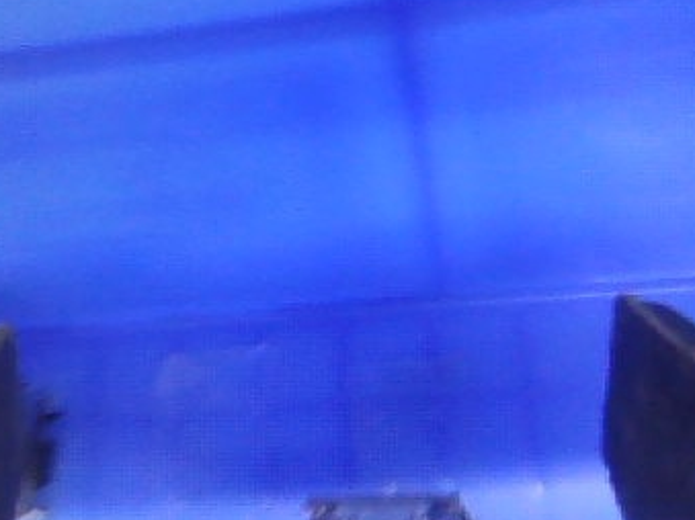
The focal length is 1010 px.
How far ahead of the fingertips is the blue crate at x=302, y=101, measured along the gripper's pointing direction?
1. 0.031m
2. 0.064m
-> 2
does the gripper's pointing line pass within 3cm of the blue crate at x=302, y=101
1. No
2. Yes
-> 2
